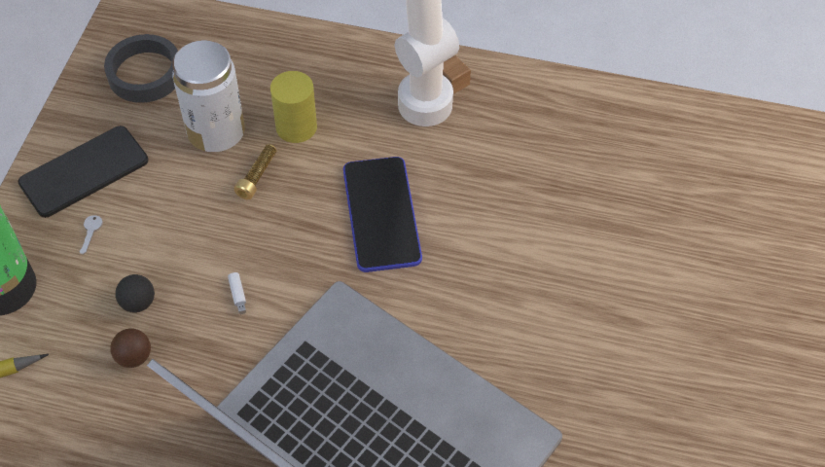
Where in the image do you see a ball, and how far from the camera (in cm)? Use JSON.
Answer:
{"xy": [134, 293], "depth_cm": 127.2}

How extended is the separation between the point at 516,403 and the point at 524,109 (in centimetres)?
41.7

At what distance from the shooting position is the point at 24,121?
7.886 ft

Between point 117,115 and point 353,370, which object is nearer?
point 353,370

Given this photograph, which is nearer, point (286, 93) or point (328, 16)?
point (286, 93)

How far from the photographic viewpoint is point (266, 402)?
4.035 feet

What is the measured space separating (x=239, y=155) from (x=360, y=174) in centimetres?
15.4

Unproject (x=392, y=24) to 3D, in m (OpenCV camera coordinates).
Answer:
(-0.044, -0.463, 2.565)

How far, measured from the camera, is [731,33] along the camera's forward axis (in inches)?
100.77

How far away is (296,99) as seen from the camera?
4.527 feet

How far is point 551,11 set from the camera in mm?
2592

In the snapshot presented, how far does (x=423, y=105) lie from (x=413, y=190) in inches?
4.34

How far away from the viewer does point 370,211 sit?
1373mm

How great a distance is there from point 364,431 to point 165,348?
245 millimetres

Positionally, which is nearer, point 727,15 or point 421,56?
point 421,56

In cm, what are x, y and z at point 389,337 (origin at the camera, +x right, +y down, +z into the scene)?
(-2.5, 11.4, 127.6)

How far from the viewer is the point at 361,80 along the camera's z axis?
149.8 centimetres

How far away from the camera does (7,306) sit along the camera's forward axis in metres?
1.290
